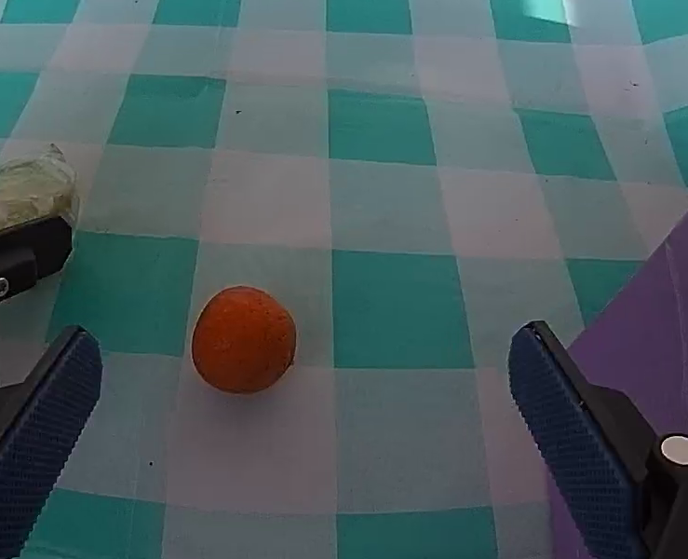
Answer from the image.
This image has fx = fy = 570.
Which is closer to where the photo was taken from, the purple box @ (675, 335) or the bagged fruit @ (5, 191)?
The purple box is closest.
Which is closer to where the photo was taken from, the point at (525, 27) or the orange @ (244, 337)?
The orange @ (244, 337) is closest.
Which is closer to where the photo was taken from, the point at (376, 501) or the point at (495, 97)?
The point at (376, 501) is closest.
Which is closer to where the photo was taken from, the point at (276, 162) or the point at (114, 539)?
The point at (114, 539) is closest.
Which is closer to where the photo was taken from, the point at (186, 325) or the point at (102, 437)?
The point at (102, 437) is closest.
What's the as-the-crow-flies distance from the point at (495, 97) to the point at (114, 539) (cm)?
Just about 30.0 centimeters.
